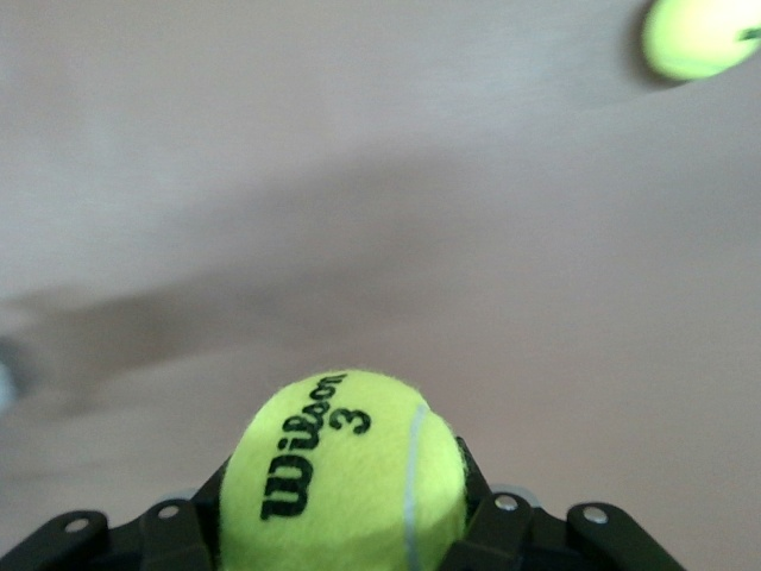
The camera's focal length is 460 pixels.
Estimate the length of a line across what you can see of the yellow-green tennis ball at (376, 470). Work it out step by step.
True size ≈ 6.2 cm
Edges: (226, 470), (464, 470)
Size in pixels = 464 - 226 = 238 px
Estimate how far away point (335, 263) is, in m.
0.420
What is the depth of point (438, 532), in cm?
10.5
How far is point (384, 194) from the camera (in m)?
0.394
